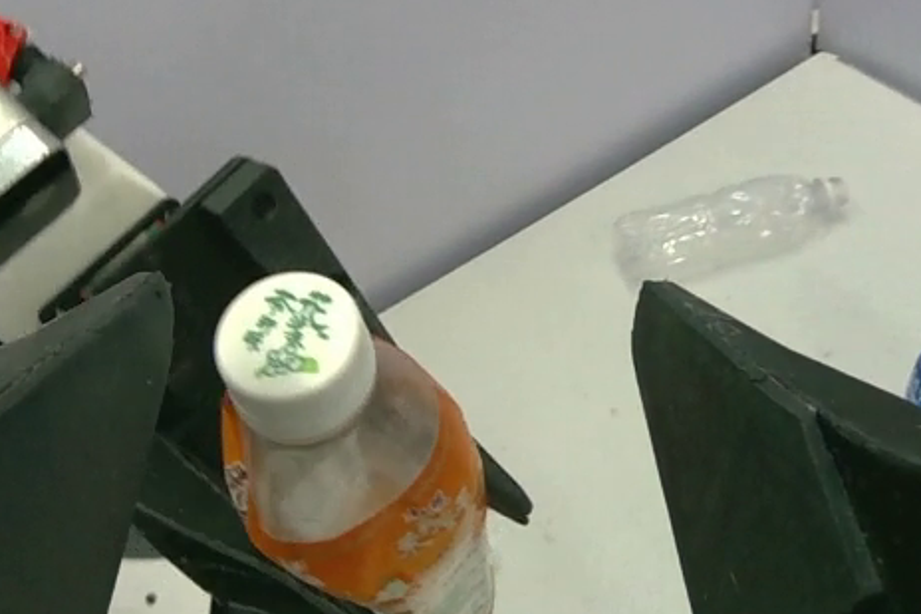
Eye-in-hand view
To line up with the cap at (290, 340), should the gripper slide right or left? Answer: left
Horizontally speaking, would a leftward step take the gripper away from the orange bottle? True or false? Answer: false
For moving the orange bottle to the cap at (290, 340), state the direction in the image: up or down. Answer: up
